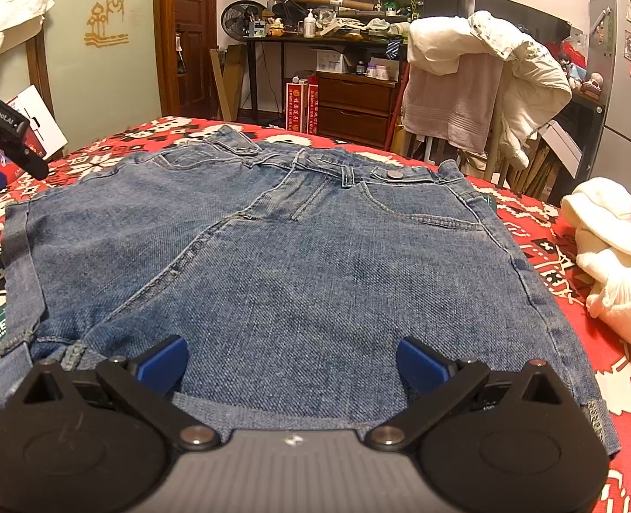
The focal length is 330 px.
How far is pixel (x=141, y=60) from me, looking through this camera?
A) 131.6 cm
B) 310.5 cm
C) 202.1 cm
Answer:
A
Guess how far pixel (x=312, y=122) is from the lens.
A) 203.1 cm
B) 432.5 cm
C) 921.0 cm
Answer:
A
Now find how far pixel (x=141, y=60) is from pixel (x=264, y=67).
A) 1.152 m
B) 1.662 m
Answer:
A
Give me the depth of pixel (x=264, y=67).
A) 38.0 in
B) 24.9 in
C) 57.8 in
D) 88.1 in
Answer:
D
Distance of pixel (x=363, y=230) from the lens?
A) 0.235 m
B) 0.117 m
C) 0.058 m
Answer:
A
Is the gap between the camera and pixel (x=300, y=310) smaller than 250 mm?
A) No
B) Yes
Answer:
B
